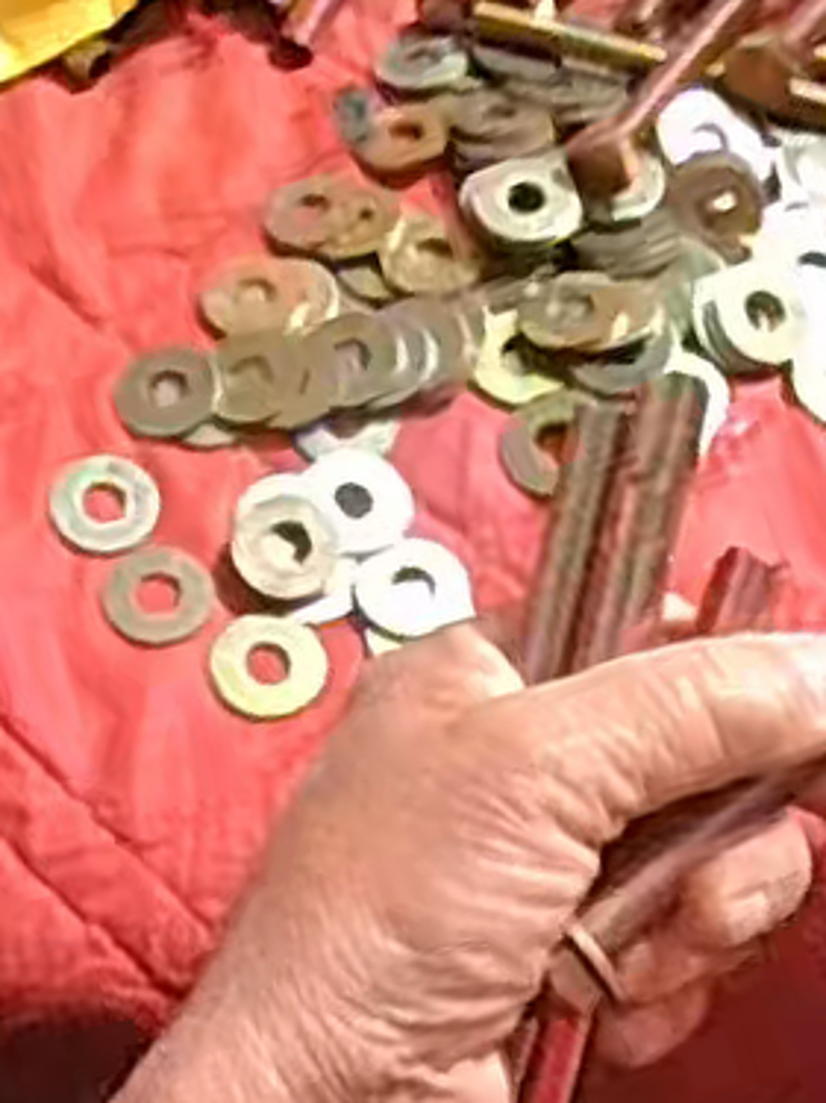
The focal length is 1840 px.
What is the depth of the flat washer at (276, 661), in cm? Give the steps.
Edges: (206, 667), (330, 667)
Real size ≈ 2.7 cm
Apparent size = 330 − 206 = 124 px
Depth = focal length × real size ÷ apparent size = 1840 × 2.7 ÷ 124 = 40.1 cm
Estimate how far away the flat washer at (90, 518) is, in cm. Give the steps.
Edges: (47, 504), (161, 504)
Real size ≈ 2.6 cm
Apparent size = 161 − 47 = 114 px
Depth = focal length × real size ÷ apparent size = 1840 × 2.6 ÷ 114 = 42.0 cm
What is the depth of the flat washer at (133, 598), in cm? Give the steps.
Edges: (99, 596), (218, 596)
Real size ≈ 2.6 cm
Apparent size = 218 − 99 = 119 px
Depth = focal length × real size ÷ apparent size = 1840 × 2.6 ÷ 119 = 40.2 cm
